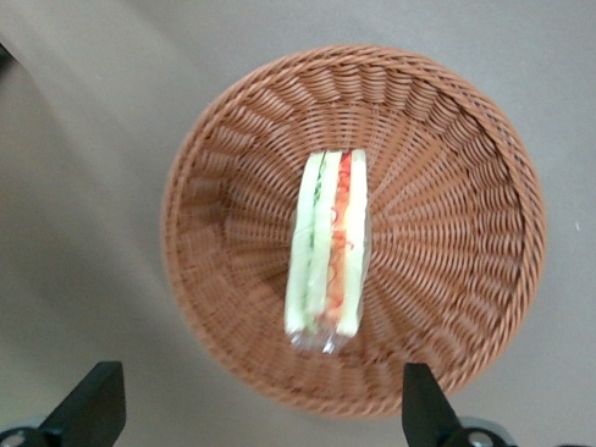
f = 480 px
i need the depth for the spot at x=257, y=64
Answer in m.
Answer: 0.395 metres
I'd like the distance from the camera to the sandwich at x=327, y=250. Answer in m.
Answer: 0.320 metres
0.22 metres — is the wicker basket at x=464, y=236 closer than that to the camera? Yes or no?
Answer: No
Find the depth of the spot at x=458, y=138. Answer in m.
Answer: 0.365 metres
